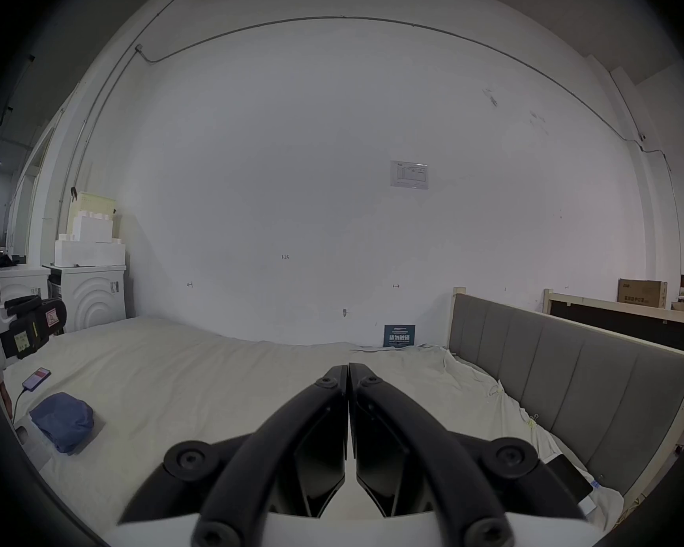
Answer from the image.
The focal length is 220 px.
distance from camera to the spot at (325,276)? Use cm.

120.2 cm

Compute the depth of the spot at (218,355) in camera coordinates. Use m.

0.868 m

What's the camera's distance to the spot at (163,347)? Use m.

0.805 m

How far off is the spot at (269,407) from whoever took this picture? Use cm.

57.0 cm

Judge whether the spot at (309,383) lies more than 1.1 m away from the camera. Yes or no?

No

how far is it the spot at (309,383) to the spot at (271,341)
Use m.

0.561 m

